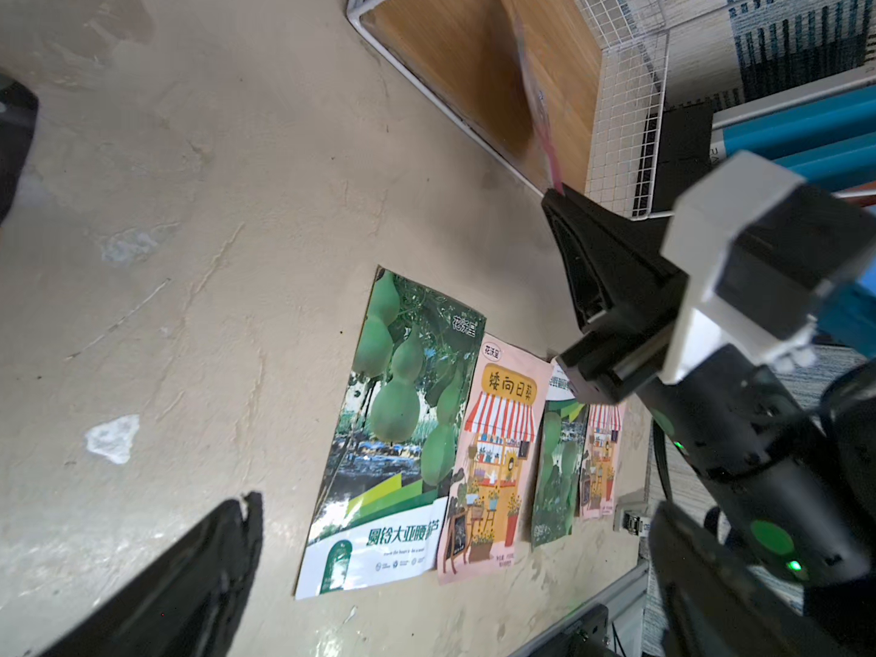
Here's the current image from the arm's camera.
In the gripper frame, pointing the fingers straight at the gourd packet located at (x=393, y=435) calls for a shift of 3.8 centimeters to the left and 10.9 centimeters down.
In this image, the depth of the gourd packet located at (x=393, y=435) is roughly 26.2 centimeters.
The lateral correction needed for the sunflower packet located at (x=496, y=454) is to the right.
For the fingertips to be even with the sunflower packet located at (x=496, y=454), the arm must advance 18.8 centimeters.
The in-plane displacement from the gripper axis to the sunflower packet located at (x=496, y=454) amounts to 3.8 centimeters to the right and 18.5 centimeters down.
